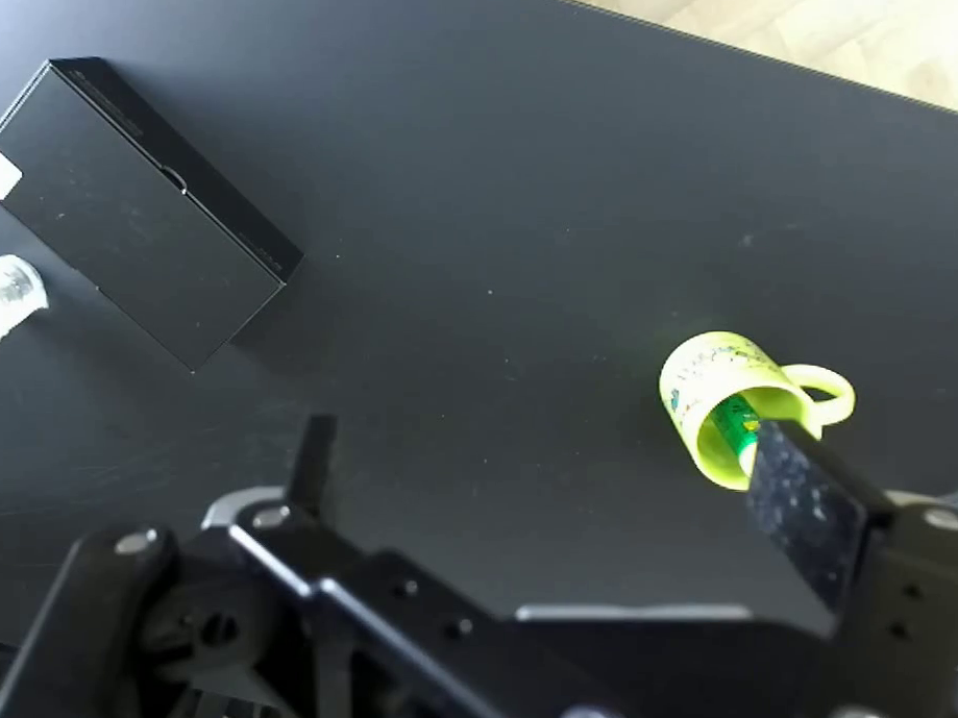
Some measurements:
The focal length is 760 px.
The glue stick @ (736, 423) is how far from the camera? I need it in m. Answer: 0.557 m.
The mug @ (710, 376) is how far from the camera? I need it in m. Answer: 0.540 m.
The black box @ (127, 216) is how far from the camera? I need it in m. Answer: 0.509 m.
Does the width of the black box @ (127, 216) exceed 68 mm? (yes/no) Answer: Yes.
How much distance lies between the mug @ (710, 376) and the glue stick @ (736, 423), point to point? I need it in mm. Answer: 46 mm.
